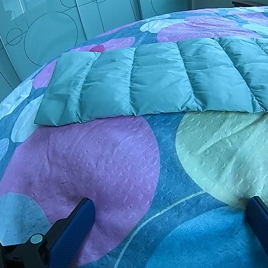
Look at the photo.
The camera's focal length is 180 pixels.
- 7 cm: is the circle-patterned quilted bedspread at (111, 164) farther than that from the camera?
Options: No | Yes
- Yes
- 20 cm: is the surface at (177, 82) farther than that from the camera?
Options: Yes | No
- No
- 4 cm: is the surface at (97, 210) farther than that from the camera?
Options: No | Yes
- Yes
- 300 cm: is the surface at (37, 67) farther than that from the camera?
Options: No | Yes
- No
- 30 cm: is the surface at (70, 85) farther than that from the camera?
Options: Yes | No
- No
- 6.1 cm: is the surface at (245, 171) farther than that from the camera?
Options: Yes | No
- Yes
